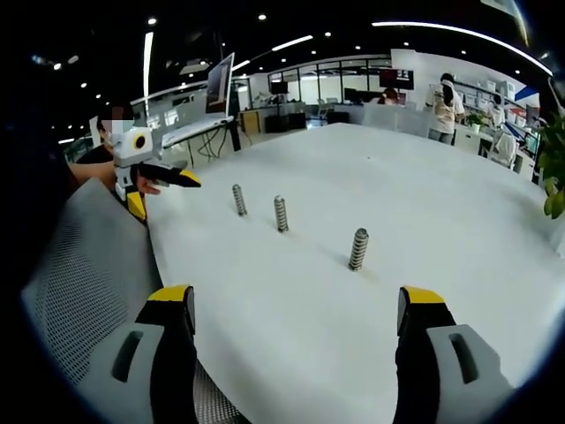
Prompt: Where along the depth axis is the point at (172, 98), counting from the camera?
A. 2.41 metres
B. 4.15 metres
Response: B.

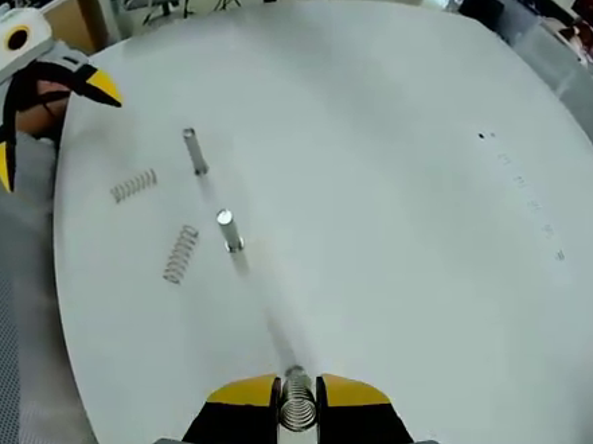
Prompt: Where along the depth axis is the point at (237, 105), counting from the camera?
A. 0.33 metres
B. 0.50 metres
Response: A.

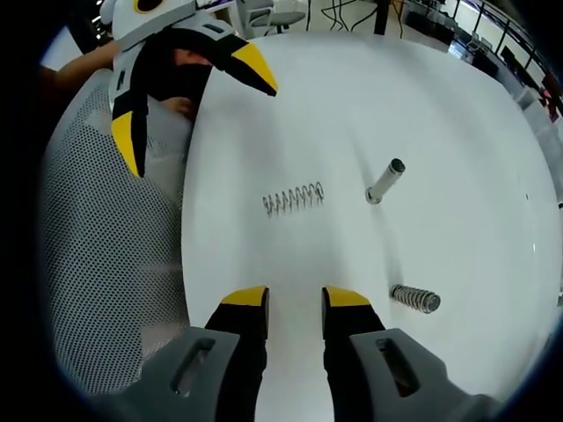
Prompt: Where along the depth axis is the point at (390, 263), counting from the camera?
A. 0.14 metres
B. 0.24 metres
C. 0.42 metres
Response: A.

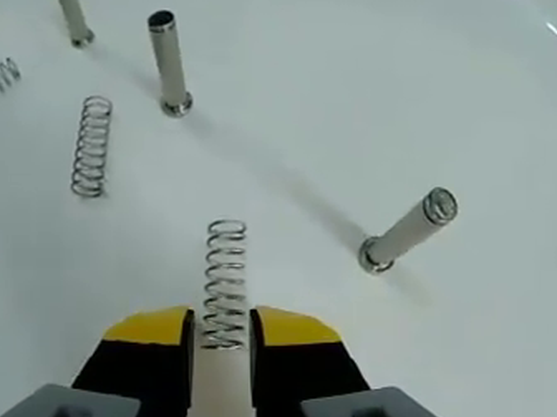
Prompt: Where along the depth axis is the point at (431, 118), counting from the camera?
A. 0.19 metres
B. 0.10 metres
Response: A.

